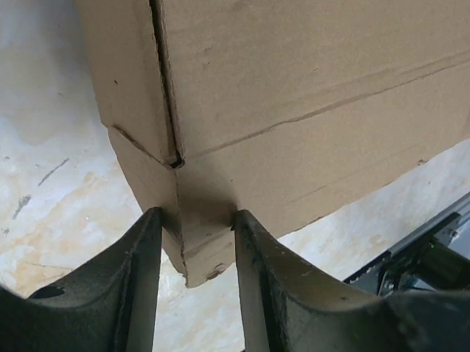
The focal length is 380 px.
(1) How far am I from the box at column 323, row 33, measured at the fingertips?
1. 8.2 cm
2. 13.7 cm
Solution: 1
